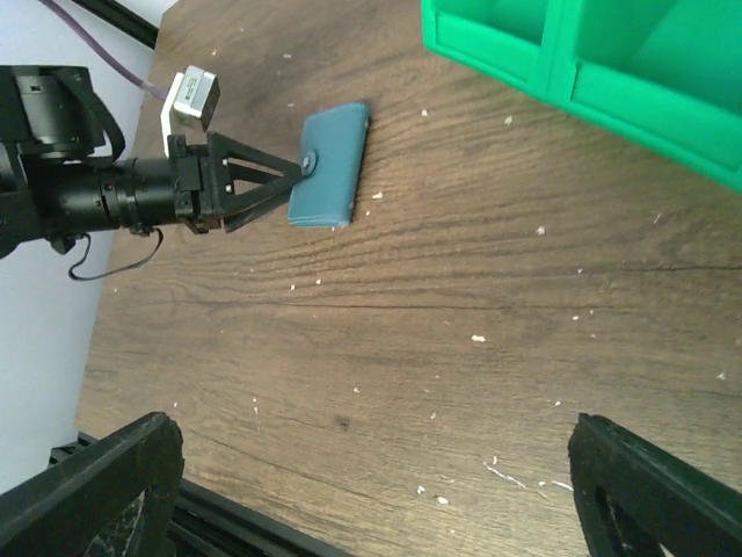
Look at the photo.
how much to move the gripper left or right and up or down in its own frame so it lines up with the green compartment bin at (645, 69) right 155 millimeters; up 72 millimeters
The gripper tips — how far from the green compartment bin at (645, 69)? ~274 millimeters
